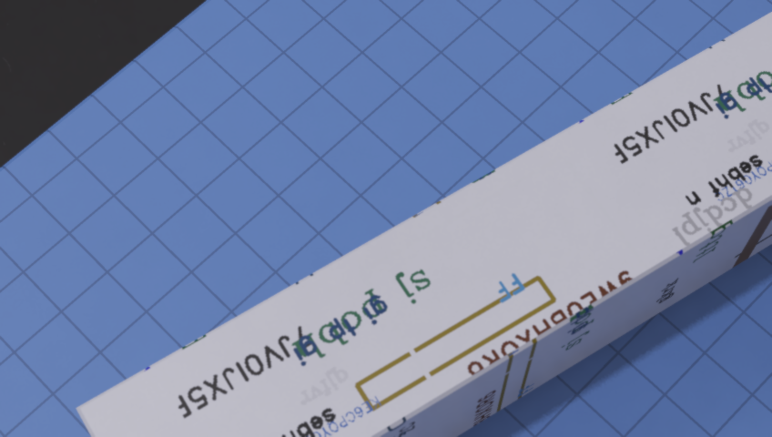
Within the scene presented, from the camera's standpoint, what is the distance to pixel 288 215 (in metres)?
0.374

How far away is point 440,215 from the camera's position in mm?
325

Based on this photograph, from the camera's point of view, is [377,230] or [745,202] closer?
[745,202]

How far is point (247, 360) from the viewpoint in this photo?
31.1cm

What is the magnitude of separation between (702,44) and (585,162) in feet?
0.277

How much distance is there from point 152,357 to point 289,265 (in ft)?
0.138

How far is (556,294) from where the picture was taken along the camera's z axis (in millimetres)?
317

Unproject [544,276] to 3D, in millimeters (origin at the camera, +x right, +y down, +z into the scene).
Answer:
(36, 13, 319)

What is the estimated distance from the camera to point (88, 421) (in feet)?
1.004

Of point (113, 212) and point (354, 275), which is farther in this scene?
point (113, 212)

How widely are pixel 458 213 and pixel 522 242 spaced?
0.016 m

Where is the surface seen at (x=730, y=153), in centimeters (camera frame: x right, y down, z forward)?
(8.0, -1.5, 33.1)

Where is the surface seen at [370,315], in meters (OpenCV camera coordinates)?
(-0.003, 0.022, 0.315)

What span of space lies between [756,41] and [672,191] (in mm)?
46

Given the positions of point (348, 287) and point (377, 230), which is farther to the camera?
point (377, 230)

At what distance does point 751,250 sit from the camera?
0.362 metres

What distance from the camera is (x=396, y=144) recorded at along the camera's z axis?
383mm

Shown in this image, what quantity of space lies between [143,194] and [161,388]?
0.082 meters

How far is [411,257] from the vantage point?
12.63 inches

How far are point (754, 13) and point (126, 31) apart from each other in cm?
89.7

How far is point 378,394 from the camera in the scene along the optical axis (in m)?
0.308
